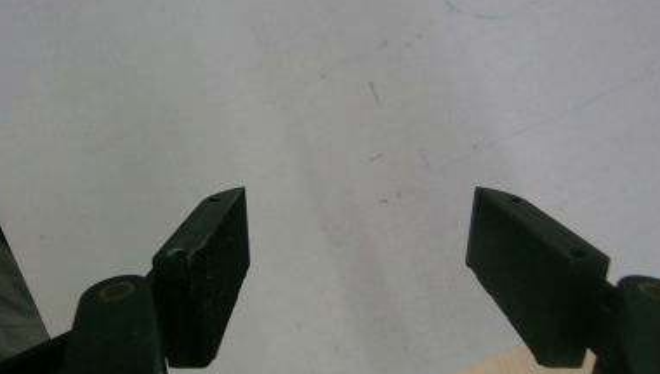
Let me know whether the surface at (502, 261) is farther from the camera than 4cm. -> Yes.
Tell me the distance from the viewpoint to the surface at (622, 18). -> 24.4cm.
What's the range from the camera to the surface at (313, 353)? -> 22.9cm.
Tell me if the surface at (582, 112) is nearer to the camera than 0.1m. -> No.
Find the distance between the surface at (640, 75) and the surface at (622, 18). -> 3.8cm.
